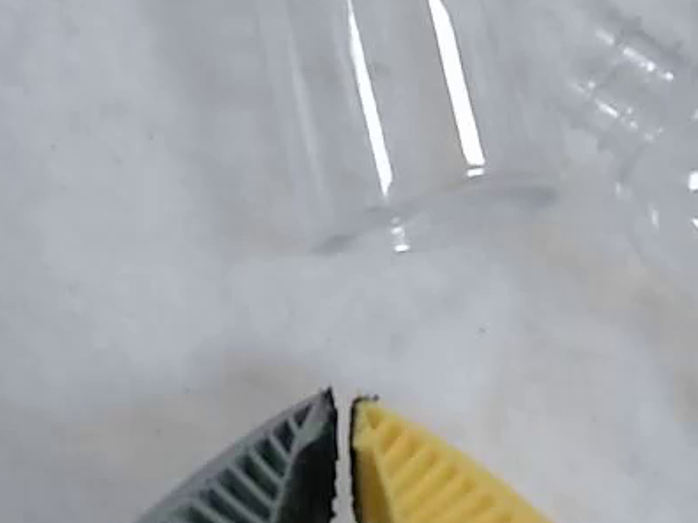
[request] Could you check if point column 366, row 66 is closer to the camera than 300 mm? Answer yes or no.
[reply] Yes
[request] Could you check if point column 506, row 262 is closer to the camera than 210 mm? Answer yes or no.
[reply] Yes
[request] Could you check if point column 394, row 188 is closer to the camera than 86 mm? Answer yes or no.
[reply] No
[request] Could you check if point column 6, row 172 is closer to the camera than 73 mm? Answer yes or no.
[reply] No
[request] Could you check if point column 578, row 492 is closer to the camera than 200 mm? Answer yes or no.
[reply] Yes
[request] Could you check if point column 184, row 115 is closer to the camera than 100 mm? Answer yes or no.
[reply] No
